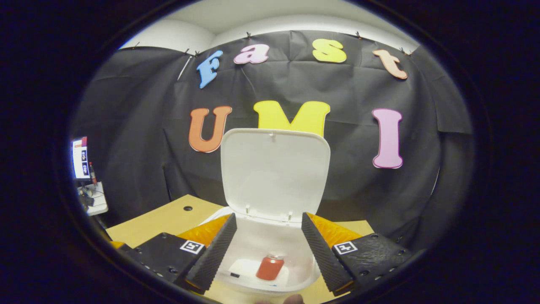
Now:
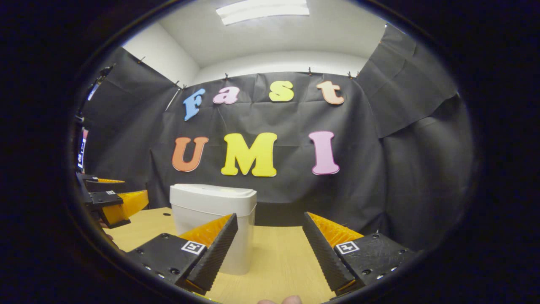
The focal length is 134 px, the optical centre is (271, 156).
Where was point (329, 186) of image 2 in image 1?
[384, 182]
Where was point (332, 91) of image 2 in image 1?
[392, 62]
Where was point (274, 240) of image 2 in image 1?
hidden
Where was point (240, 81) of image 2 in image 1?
[268, 38]
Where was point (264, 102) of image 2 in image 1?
[306, 61]
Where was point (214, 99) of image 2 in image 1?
[236, 59]
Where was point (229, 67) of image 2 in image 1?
[252, 28]
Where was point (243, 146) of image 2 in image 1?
[282, 119]
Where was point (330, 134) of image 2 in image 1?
[398, 115]
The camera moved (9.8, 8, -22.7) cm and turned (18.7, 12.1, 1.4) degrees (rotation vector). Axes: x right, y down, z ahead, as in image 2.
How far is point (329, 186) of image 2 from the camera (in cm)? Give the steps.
Same point in image 1: (384, 182)
Lens distortion: too large to triangulate
Estimated depth ≈ 70.0 cm
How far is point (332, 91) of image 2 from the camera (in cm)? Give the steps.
Same point in image 1: (392, 62)
Lens distortion: too large to triangulate
Estimated depth ≈ 81.8 cm
